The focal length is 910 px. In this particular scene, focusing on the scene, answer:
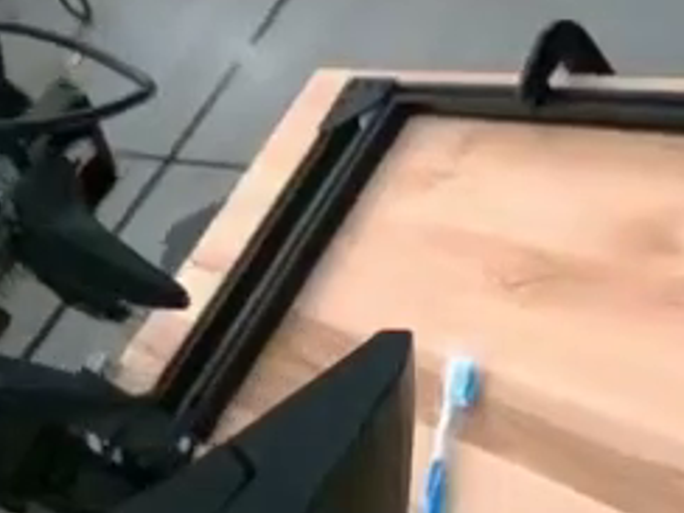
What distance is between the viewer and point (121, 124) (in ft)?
11.960

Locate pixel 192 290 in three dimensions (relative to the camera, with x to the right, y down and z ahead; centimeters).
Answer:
(-12.5, 2.8, 81.6)

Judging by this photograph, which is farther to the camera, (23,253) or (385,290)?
(385,290)

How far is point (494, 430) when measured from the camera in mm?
517

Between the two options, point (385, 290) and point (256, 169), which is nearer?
point (385, 290)

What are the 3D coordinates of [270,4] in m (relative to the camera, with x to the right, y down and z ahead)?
(-0.253, -0.936, 3.407)

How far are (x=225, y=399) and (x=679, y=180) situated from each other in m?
0.364

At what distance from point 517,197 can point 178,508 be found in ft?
1.836

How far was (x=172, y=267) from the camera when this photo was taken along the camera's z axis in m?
2.154

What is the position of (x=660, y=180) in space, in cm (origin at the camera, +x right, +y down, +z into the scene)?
(19.5, -4.6, 53.3)

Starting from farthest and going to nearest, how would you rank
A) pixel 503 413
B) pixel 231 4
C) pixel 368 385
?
1. pixel 231 4
2. pixel 503 413
3. pixel 368 385

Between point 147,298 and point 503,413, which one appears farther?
point 503,413

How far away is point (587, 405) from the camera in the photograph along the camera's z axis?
1.580ft

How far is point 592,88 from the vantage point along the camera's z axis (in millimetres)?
597

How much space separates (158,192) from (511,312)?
8.712ft

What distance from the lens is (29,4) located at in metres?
5.366

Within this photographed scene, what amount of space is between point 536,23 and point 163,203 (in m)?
1.375

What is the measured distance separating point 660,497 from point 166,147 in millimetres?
2971

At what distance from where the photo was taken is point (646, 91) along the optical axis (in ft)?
1.838

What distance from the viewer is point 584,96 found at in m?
0.599

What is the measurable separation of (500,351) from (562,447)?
8.3 cm

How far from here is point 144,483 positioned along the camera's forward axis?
26.34 inches

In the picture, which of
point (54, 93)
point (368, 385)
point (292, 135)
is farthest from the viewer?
point (292, 135)
